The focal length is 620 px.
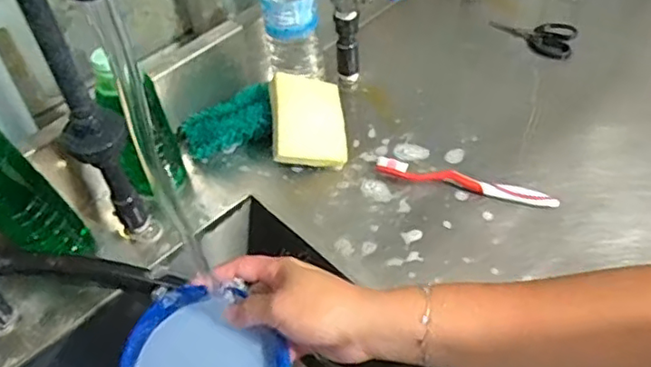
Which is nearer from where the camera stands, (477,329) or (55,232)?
(477,329)

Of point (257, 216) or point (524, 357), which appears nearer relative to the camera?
point (524, 357)

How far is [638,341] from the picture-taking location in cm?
35.0

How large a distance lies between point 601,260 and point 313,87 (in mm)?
342

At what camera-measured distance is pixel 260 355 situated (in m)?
0.449

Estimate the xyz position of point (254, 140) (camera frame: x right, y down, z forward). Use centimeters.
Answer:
(-8.0, -4.9, 69.6)

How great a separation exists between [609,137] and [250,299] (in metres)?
0.462

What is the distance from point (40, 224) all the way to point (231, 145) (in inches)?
8.59

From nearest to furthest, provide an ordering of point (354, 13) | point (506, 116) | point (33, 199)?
point (33, 199)
point (354, 13)
point (506, 116)

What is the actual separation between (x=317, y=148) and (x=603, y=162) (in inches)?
12.10

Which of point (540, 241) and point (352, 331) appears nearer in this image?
point (352, 331)

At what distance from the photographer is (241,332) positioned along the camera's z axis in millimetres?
457

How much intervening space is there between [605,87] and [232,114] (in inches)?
17.89

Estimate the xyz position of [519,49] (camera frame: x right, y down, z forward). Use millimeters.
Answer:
(249, -172, 793)

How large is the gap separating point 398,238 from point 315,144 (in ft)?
0.440

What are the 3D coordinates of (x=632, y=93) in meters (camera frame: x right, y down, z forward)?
(0.371, -0.109, 0.745)

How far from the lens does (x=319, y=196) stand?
655 mm

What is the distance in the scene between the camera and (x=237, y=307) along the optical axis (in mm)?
459

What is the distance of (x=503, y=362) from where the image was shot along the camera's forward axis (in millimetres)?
385

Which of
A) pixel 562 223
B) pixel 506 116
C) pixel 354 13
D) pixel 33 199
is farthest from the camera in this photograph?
pixel 506 116

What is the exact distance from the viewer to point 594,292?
373 millimetres

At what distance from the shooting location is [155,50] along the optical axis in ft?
2.544

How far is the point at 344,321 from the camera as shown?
0.406 meters
